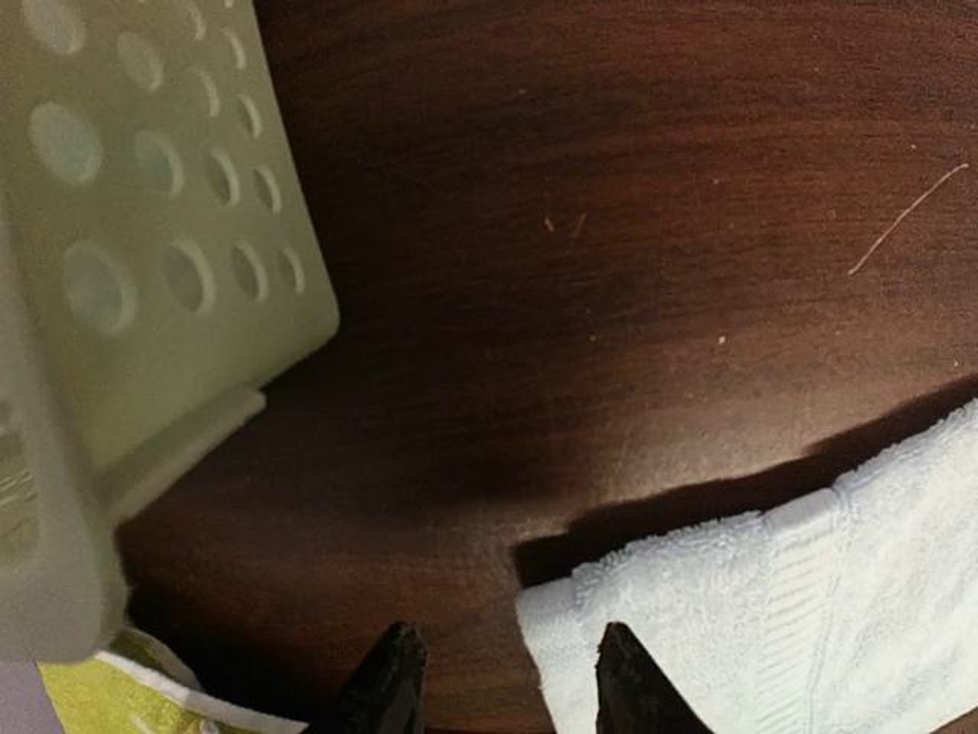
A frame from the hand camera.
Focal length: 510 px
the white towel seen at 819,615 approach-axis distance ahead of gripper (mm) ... 18
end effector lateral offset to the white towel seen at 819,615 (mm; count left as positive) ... -90
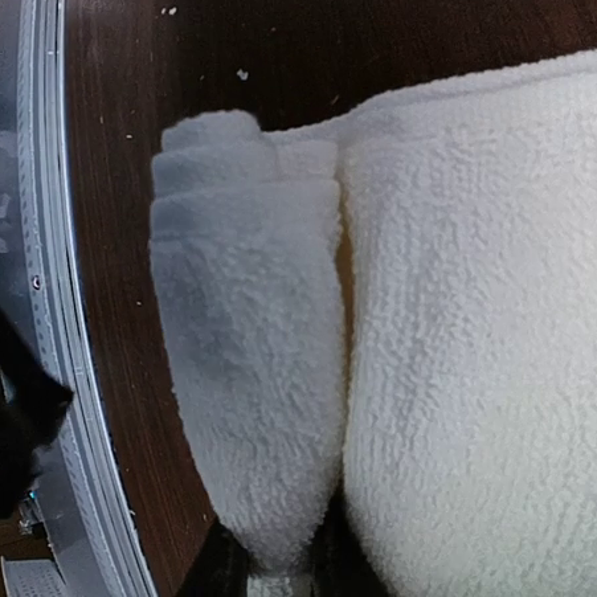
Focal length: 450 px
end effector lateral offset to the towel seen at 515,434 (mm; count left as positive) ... -33
